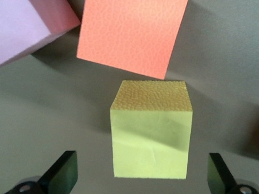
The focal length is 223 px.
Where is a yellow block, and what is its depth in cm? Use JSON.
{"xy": [151, 137], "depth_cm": 16.7}
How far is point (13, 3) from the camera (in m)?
0.136
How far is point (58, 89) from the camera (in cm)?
22.0
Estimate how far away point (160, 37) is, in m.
0.140
